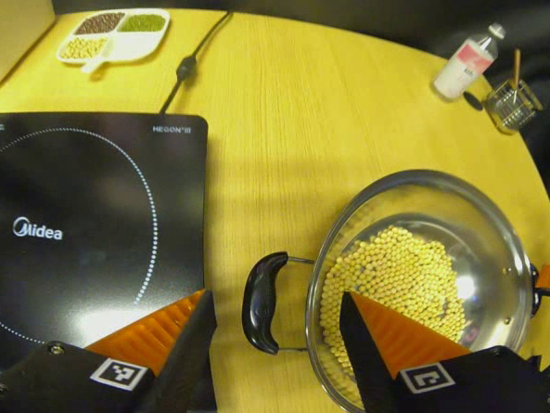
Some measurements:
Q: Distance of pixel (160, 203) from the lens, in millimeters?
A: 208 millimeters
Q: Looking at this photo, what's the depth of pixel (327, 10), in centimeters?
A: 39.6 centimeters
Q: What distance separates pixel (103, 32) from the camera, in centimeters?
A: 31.5 centimeters
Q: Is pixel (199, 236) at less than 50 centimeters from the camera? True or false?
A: True
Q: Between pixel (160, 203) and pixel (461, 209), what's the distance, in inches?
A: 11.1 inches
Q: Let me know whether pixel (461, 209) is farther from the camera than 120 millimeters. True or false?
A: True
